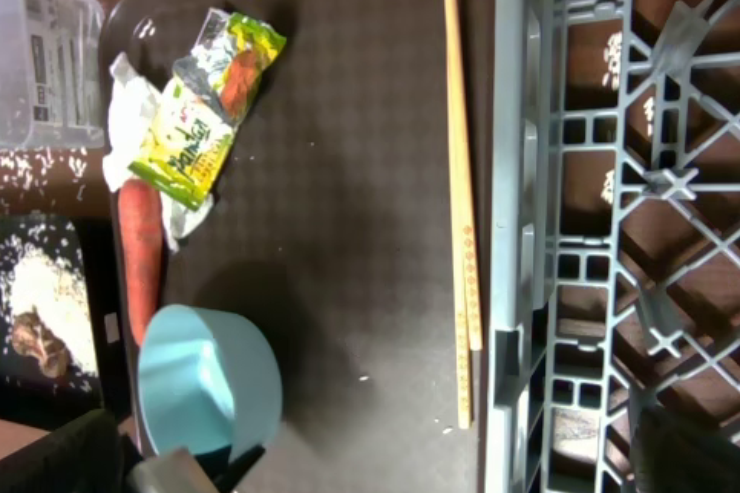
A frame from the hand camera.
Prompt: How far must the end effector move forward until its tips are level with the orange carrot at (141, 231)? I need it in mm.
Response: 263 millimeters.

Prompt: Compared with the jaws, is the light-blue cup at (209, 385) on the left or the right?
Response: Left.

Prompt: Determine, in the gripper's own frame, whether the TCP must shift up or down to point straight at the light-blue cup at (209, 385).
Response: Down.

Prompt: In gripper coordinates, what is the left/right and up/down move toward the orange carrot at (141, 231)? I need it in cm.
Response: 17.3 centimeters to the left; 5.3 centimeters down.

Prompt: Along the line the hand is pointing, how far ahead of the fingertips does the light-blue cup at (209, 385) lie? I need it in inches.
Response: 8.6 inches.

